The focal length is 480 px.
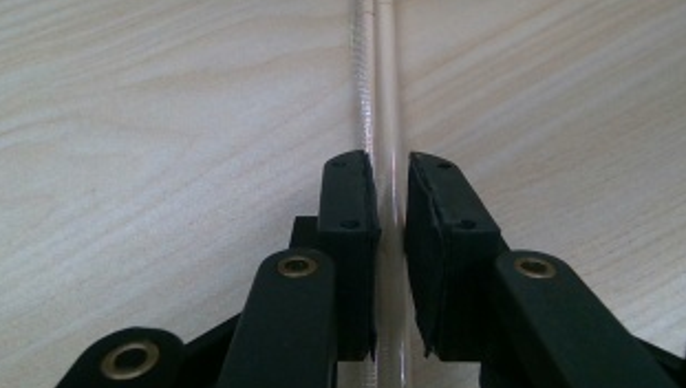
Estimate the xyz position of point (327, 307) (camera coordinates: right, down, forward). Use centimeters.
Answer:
(-0.2, 1.5, 6.4)

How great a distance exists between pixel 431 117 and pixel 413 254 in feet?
0.18

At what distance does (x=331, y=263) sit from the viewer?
73 mm

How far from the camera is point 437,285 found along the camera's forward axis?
78mm

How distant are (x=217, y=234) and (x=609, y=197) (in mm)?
102

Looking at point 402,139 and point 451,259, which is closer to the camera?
point 451,259

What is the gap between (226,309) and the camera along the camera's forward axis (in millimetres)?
114

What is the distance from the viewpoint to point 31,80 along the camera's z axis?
14.0cm

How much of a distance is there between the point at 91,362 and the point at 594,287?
107 millimetres

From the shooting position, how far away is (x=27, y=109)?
0.446 ft

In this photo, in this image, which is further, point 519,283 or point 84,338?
point 84,338

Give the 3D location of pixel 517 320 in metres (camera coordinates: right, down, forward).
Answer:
(0.023, 0.017, 0.063)

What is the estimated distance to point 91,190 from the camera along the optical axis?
0.412 feet

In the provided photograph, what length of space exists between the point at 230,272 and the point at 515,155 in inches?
3.16

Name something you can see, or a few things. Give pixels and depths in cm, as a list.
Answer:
- wrapped drinking straw [387, 69]: 13.8 cm

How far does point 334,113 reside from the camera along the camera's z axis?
5.29 inches

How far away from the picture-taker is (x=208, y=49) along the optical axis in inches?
5.66

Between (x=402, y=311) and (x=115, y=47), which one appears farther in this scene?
(x=115, y=47)
